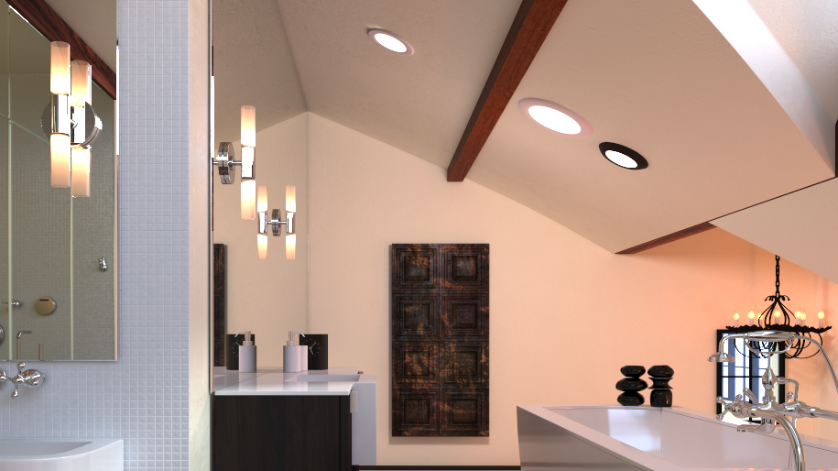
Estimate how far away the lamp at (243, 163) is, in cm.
239.3
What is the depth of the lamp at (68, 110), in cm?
189.8
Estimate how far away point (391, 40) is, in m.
3.520
